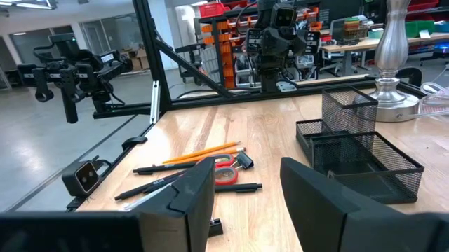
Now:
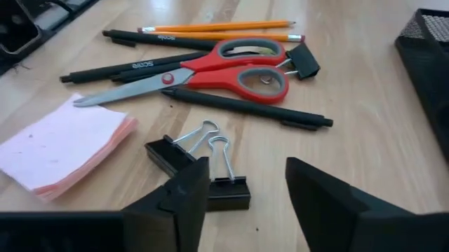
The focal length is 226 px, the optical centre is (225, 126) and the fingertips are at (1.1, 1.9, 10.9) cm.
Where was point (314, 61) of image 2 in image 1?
[249, 159]
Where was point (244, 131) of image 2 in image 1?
[218, 201]
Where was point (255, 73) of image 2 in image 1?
[220, 171]
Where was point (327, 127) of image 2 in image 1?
[260, 188]
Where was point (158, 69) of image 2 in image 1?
[167, 181]
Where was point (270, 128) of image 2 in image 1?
[231, 195]
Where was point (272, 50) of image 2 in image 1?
[227, 158]
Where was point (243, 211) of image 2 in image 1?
[220, 235]
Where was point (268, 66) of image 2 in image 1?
[225, 166]
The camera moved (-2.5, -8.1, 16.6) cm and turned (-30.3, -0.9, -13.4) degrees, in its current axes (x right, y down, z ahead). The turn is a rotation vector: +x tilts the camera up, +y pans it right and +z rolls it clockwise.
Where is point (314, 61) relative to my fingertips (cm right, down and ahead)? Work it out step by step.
In image 1: (249, 159)
Lens distortion: small
Without the rotation = (249, 159) rotated by (30.3, 0.9, 13.4) degrees = (260, 42)
Parallax in x = 260 - 314 = -54 px
Pixels from centre = 260 - 225 = 35 px
Depth = (focal length × move right - pixels from centre × move ahead) / parallax = (226 × (-2.5) - 35 × 16.6) / (-54) = (-565 - 581) / (-54) = -1146 / (-54) = 21.2 cm
Right of the camera = (x - centre x) × depth / focal length = (314 - 225) × 21.2 / 226 = 8.3 cm
Down from the camera = (y - centre y) × depth / focal length = (61 - 126) × 21.2 / 226 = -6.1 cm
Offset = (right, down, depth) - fingertips = (8.3, -6.1, 21.2) - (1.1, 1.9, 10.9) = (7.2, -8.0, 10.3) cm
Between the fingers? no
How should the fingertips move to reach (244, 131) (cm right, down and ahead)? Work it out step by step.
In image 1: (218, 201)
Lens distortion: small
Without the rotation = (218, 201) rotated by (30.3, 0.9, 13.4) degrees = (219, 76)
Parallax in y = 76 - 131 = -55 px
Pixels from centre = 76 - 126 = -50 px
Depth = (focal length × move down - pixels from centre × move ahead) / parallax = (226 × (-8.1) - (-50) × 16.6) / (-55) = (-1830.6 - (-830)) / (-55) = -1000.6 / (-55) = 18.2 cm
Right of the camera = (x - centre x) × depth / focal length = (244 - 225) × 18.2 / 226 = 1.5 cm
Down from the camera = (y - centre y) × depth / focal length = (131 - 126) × 18.2 / 226 = 0.4 cm
Offset = (right, down, depth) - fingertips = (1.5, 0.4, 18.2) - (1.1, 1.9, 10.9) = (0.4, -1.5, 7.3) cm
Between the fingers? no
